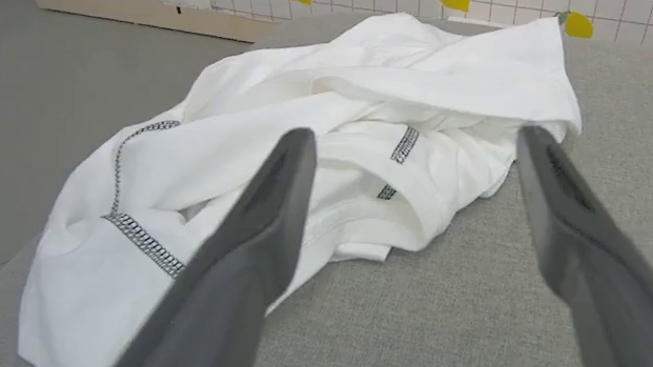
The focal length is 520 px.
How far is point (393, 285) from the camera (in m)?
0.259
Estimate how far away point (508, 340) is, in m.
0.234
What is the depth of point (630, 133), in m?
0.350
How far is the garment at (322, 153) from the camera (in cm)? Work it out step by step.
True size: about 34.0 cm
Opposite edges: (27, 282), (561, 50)
Apparent size = sqrt((561 - 27)^2 + (282 - 50)^2) = 582 px
Depth = focal length * true size / apparent size = 520 * 34.0 / 582 = 30.4 cm
